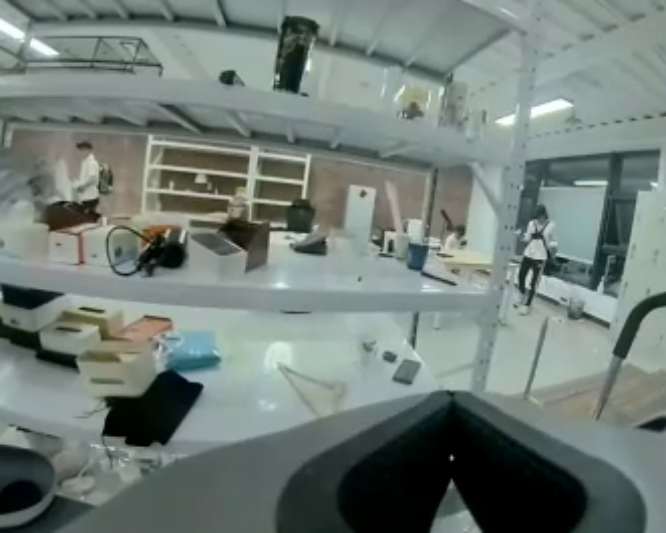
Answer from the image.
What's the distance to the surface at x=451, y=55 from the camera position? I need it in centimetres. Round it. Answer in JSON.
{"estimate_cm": 94}

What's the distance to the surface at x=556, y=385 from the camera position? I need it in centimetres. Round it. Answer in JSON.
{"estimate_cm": 171}

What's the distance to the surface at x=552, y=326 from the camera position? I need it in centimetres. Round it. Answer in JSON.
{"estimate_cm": 296}

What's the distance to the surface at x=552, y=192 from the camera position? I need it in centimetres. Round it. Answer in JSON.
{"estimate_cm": 400}

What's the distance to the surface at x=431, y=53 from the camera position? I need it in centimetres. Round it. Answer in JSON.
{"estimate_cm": 97}

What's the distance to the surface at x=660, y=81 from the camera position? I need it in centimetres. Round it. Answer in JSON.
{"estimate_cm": 139}

